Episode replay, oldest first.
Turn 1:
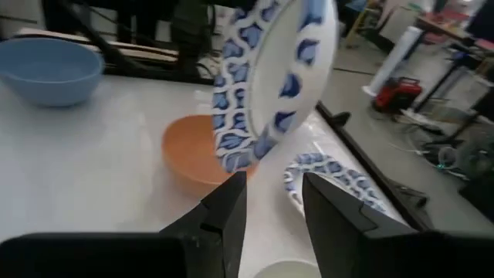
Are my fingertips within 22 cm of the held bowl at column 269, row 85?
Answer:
yes
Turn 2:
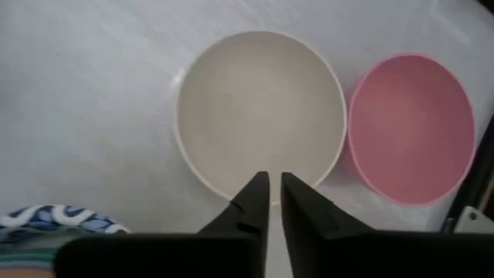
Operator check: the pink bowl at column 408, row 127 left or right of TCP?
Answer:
right
